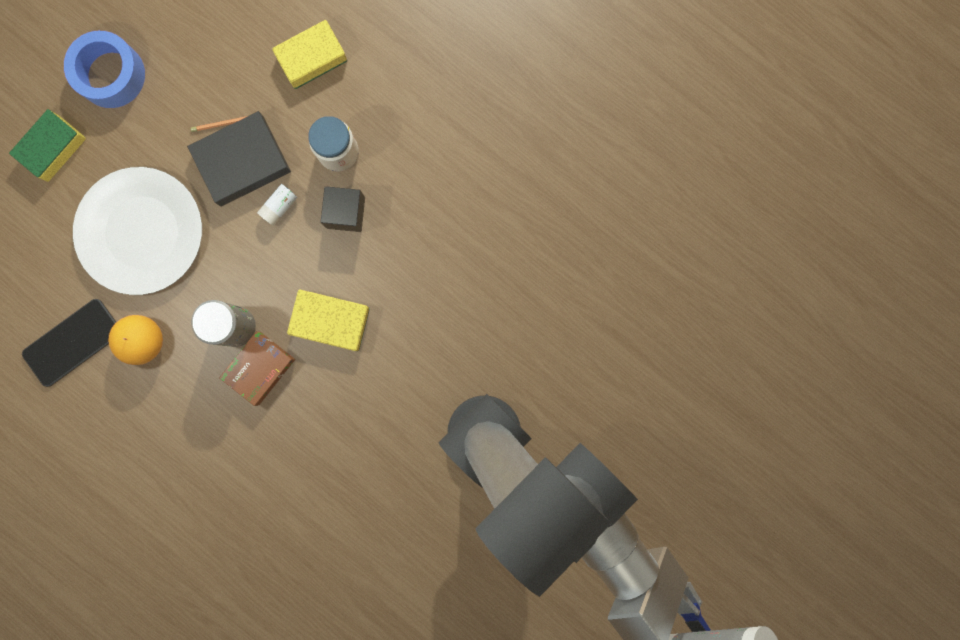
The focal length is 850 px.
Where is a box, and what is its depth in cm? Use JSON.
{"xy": [257, 368], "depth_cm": 134.1}
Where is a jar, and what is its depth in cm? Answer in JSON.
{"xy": [333, 143], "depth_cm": 129.9}
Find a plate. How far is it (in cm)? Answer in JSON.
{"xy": [137, 230], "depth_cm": 138.1}
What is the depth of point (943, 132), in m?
1.399
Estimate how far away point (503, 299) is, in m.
1.380
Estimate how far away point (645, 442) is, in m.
1.366
